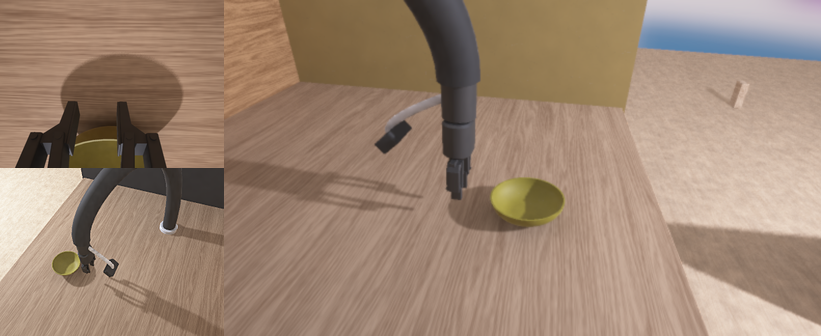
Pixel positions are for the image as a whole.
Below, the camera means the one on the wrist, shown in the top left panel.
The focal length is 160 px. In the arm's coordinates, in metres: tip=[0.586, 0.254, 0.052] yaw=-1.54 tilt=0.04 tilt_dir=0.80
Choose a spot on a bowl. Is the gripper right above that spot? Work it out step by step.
Bowl: at (98, 149)
Where the gripper would land: (101, 76)
Gap right in the picture ≈ -0.010 m
Gap up in the picture ≈ -0.148 m
Picture right, in the arm's axes = (cos(yaw), sin(yaw)) = (cos(-1.54), sin(-1.54)) = (0.031, -1.000)
Picture up, in the arm's axes = (-sin(yaw), cos(yaw)) = (1.000, 0.031)
Move = gap right × picture right + gap up × picture up = -0.010 × (0.031, -1.000) + (-0.148) × (1.000, 0.031) = (-0.148, 0.005) m
Goal = tip + move = (0.586, 0.254) + (-0.148, 0.005) = (0.438, 0.259) m
Length of the move = √((-0.148)² + 0.005²) = 0.148 m
Lined up (within 0.02 m)? 0.148 ≥ 0.02, so no
